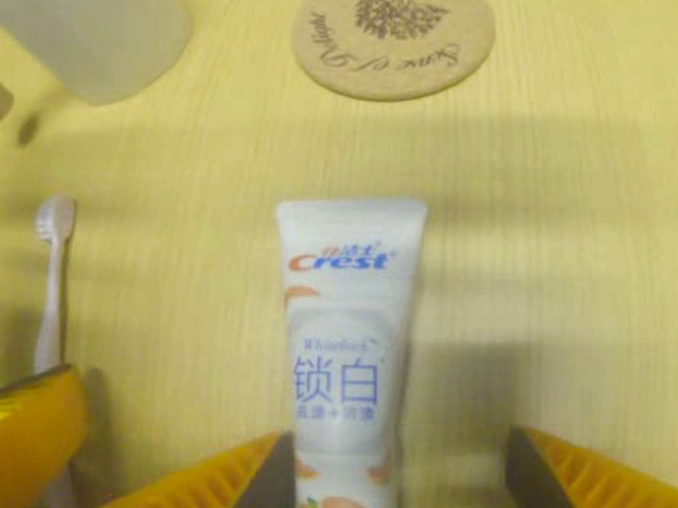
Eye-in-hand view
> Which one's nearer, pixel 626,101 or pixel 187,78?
pixel 626,101
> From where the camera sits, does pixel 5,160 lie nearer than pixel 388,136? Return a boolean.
False
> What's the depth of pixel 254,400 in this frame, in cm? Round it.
16
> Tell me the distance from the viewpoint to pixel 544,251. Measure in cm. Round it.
16
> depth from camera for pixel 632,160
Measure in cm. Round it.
16
